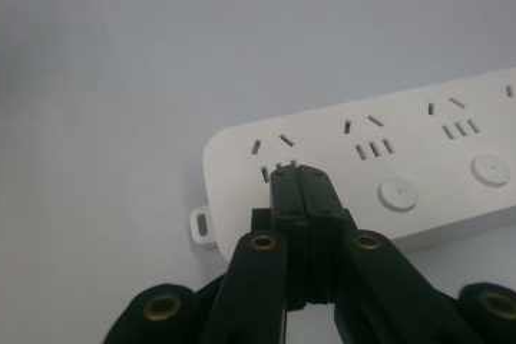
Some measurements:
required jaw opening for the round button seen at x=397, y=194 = 15mm
